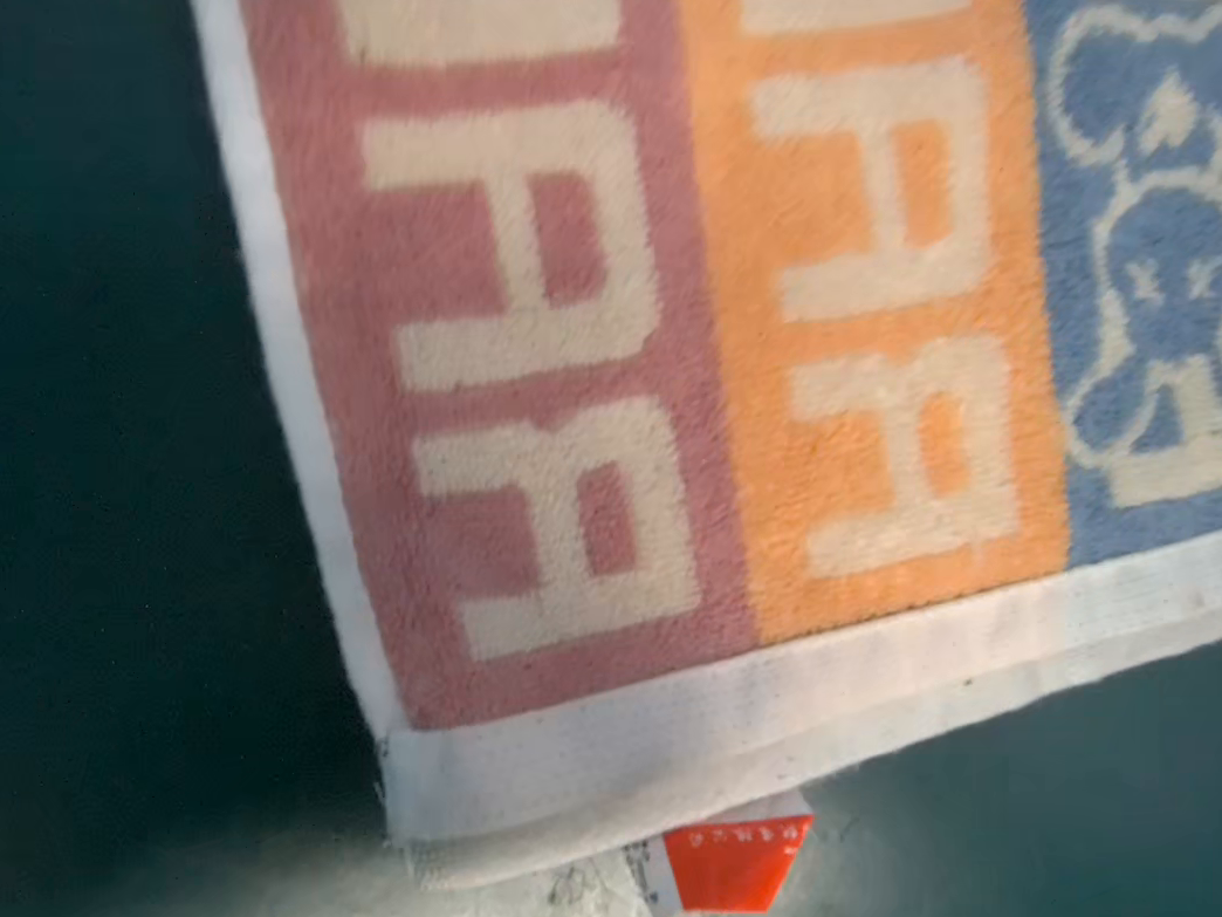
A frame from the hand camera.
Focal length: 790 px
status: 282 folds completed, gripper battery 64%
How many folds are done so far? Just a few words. 282 folds
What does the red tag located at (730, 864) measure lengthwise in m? 0.03
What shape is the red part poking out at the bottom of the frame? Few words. Roughly a trapezoid, narrower at the bottom
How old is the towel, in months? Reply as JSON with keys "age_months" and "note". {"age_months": null, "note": "can't tell age from a photo"}
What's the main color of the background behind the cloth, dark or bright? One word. Dark
